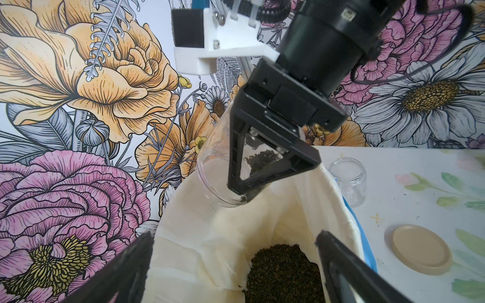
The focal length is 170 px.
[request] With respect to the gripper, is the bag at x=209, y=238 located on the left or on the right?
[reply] Left.
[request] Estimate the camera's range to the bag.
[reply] About 30.2 cm.
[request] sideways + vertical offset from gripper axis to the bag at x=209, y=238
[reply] 4.9 cm left; 18.4 cm down.
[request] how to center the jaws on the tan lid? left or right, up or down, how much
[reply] 35.7 cm right; 22.9 cm down.
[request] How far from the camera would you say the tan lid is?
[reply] About 33.2 cm.
